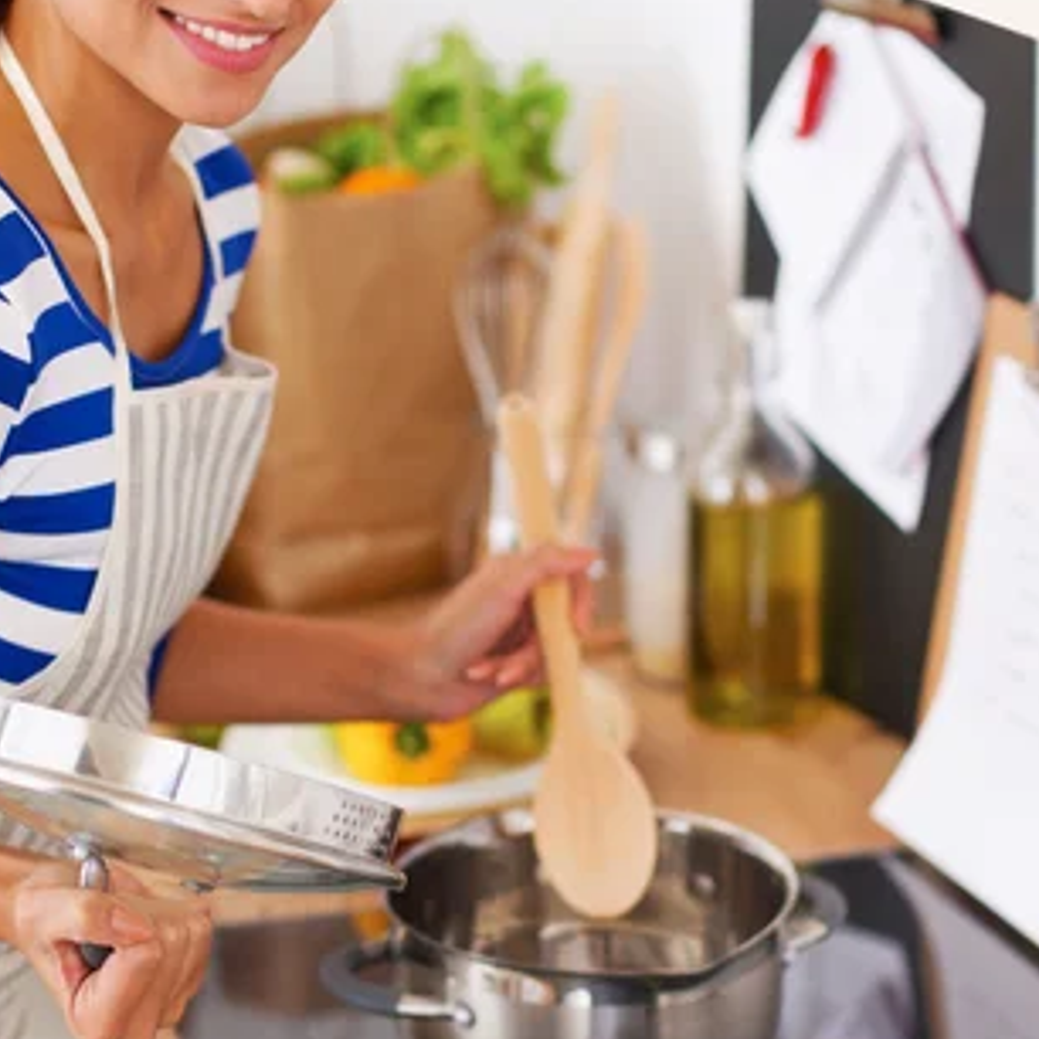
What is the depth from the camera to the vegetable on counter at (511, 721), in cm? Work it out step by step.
Edge pixels: (518, 688), (517, 763)
Physical size across the line of sight ~ 4.8 cm
Size in the image = sqrt((518 - 517)**2 + (763 - 688)**2) = 75 px
Focal length ~ 2780 px
Depth = focal length * physical size / size in the image = 2780 * 4.8 / 75 = 177.9 cm
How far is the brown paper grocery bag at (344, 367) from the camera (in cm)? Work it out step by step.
Edge pixels: (379, 195), (344, 613)
Physical size across the line of sight ~ 29.8 cm
Size in the image = sqrt((379 - 344)**2 + (613 - 195)**2) = 419 px
Depth = focal length * physical size / size in the image = 2780 * 29.8 / 419 = 197.7 cm
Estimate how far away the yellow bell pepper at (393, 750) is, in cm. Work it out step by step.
Edge pixels: (335, 753), (473, 750)
Physical size across the line of sight ~ 8.6 cm
Size in the image = sqrt((473 - 335)**2 + (753 - 750)**2) = 138 px
Depth = focal length * physical size / size in the image = 2780 * 8.6 / 138 = 173.2 cm
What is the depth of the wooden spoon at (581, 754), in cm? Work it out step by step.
Edge pixels: (535, 412), (581, 916)
Physical size across the line of sight ~ 25.4 cm
Size in the image = sqrt((581 - 535)**2 + (916 - 412)**2) = 506 px
Depth = focal length * physical size / size in the image = 2780 * 25.4 / 506 = 139.5 cm
